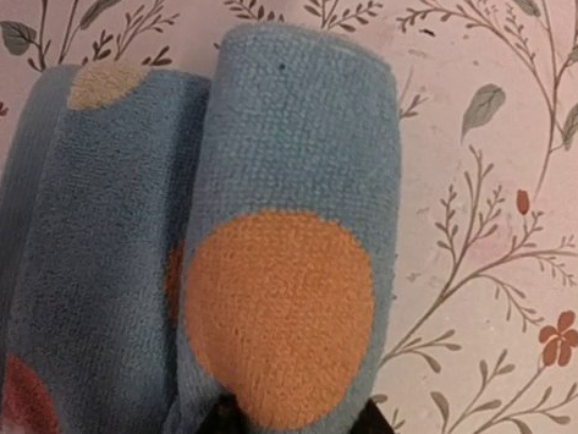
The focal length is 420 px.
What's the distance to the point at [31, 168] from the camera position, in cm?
11.1 centimeters.
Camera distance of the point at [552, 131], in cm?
Maybe 12.7 centimeters.
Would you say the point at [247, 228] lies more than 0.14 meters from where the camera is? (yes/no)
no
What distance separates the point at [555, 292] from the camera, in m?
Somewhere near 0.117 meters.
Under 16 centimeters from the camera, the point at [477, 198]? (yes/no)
yes
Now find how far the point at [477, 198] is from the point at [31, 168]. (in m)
I get 0.140 meters.
